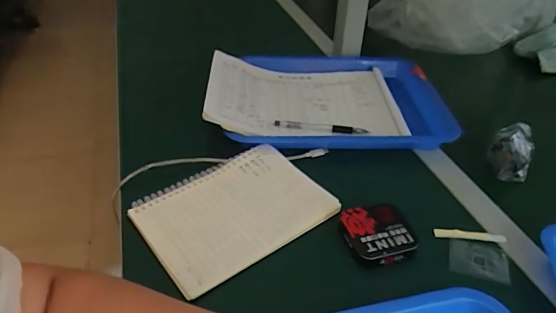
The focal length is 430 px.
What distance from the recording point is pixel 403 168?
0.564 meters

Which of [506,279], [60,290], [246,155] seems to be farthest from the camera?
[246,155]

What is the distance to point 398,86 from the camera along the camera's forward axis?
2.390 ft

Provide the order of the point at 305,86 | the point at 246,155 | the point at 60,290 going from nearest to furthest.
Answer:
the point at 60,290 → the point at 246,155 → the point at 305,86

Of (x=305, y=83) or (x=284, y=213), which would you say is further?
(x=305, y=83)

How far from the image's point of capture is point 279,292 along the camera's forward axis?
432 millimetres

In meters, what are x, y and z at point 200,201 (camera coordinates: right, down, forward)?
(-0.092, 0.053, 0.504)

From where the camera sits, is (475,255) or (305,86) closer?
(475,255)

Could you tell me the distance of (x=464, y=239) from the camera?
47.5 cm

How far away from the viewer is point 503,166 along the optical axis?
56.3 cm

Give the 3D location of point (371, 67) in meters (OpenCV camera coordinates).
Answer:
(0.161, -0.154, 0.740)

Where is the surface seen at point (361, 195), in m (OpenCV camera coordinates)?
(0.106, 0.049, 0.544)

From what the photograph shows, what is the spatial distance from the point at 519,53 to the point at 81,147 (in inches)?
61.90

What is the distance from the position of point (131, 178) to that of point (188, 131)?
0.103 m

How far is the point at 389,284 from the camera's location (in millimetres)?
442

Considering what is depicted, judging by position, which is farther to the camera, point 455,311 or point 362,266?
point 362,266

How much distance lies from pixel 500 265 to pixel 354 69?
1.318 ft

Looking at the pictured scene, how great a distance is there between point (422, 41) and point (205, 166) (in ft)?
1.929

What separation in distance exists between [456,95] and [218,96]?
0.591 meters

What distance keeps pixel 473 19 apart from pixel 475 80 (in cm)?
14.4

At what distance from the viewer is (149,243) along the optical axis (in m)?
0.444

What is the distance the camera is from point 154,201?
49.3 cm

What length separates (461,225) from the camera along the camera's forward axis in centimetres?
49.2
